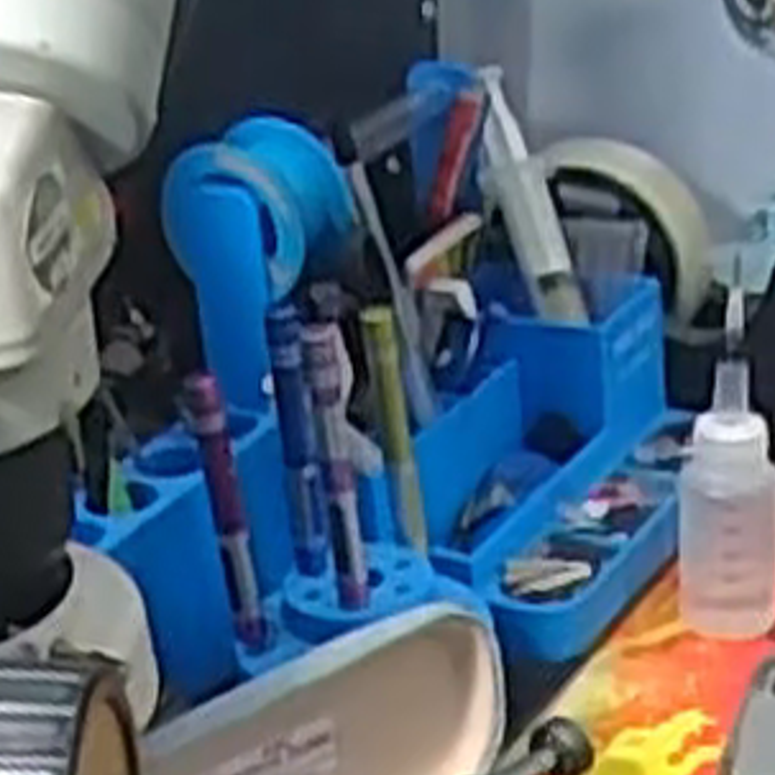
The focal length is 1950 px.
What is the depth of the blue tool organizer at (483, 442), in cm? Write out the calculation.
Edge pixels: (81, 519), (673, 519)
Actual size: about 19.0 cm
Size in the image = 673 - 81 = 592 px
Depth = focal length * actual size / size in the image = 1950 * 19.0 / 592 = 62.6 cm
